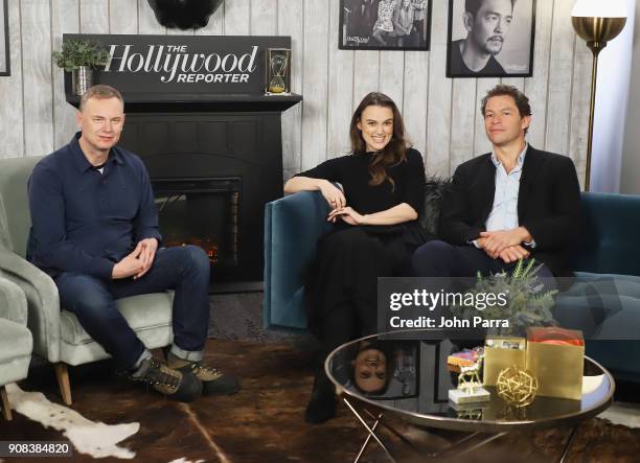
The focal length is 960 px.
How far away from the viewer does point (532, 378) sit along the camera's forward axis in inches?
94.6

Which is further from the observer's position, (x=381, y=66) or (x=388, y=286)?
(x=381, y=66)

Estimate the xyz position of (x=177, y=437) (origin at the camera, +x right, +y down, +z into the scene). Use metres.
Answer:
(-0.45, 0.65, 3.05)

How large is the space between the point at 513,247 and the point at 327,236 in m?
0.71

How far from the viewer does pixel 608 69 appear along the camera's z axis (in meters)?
5.43

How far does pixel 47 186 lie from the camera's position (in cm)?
334

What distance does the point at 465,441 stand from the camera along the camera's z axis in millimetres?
2955

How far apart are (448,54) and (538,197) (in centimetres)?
161

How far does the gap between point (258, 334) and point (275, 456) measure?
1331 mm

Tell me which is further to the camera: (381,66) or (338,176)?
(381,66)

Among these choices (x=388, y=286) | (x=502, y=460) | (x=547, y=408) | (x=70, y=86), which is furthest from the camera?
(x=70, y=86)

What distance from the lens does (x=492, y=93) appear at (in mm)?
3805

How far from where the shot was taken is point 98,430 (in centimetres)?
309

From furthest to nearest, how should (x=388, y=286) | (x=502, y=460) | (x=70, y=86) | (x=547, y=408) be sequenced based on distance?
1. (x=70, y=86)
2. (x=388, y=286)
3. (x=502, y=460)
4. (x=547, y=408)

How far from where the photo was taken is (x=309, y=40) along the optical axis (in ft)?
16.1

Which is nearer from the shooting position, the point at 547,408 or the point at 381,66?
the point at 547,408

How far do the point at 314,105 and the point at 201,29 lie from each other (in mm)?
703

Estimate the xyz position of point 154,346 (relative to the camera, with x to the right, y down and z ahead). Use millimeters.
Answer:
(-596, 414, 3455)

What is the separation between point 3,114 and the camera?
4566mm

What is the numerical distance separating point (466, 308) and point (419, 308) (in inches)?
30.5

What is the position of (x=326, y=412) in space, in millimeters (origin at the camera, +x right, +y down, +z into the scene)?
(23, 600, 3188)

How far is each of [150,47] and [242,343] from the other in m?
1.56

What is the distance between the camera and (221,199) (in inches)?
194
